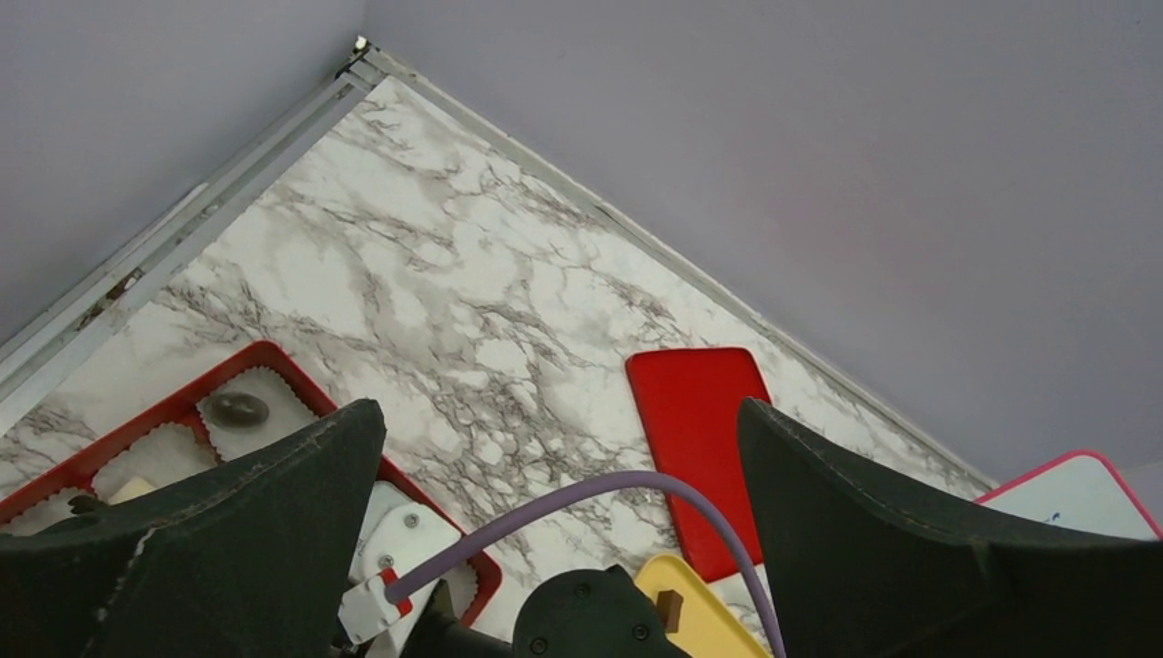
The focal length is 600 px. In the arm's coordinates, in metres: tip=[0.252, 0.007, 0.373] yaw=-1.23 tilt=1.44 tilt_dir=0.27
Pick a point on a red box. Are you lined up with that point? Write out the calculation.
Red box: pixel (176, 410)
Going straight down, the gripper lands at: (410, 524)
Gap right in the image ≈ -0.119 m
Gap up in the image ≈ 0.105 m
Image right, in the arm's axes = (cos(yaw), sin(yaw)) = (cos(-1.23), sin(-1.23)) = (0.334, -0.942)
Image up, in the arm's axes = (-sin(yaw), cos(yaw)) = (0.942, 0.334)
Move = gap right · image right + gap up · image up = -0.119 · (0.334, -0.942) + 0.105 · (0.942, 0.334) = (0.059, 0.147) m
Target = tip + move = (0.252, 0.007) + (0.059, 0.147) = (0.311, 0.154) m
Distance to move = √(0.059² + 0.147²) = 0.158 m
Lined up (within 0.02 m)? 0.158 ≥ 0.02, so no
